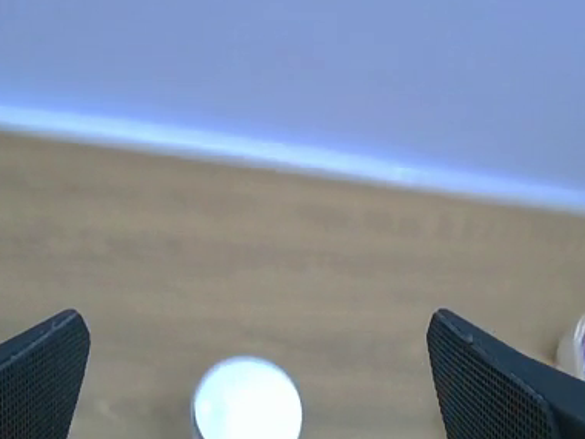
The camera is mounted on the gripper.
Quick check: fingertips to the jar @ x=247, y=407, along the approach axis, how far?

Still 11.8 centimetres.

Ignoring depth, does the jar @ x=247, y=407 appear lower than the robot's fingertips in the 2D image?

Yes.

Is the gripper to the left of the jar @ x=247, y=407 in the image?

no

